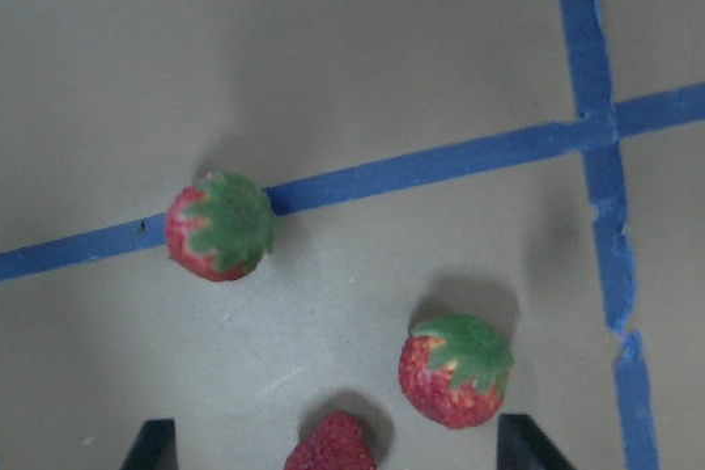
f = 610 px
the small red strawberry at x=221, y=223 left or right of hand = Left
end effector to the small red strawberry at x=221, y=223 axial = 8 millimeters
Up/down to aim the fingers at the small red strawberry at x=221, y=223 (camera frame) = Up
